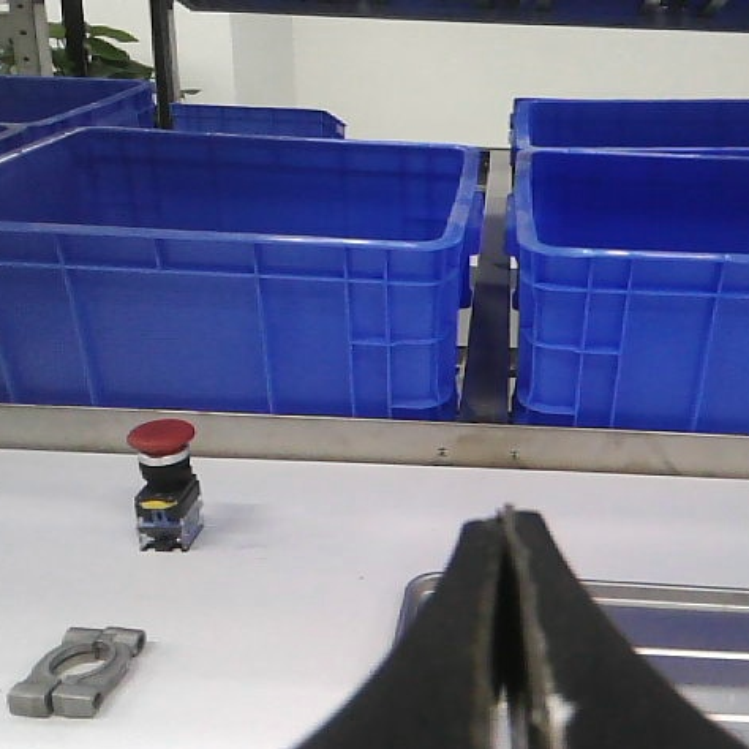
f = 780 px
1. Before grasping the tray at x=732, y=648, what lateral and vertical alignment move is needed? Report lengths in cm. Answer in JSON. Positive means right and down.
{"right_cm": 12.4, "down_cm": 21.7}
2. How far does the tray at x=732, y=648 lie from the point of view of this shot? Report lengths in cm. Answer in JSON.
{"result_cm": 41.5}
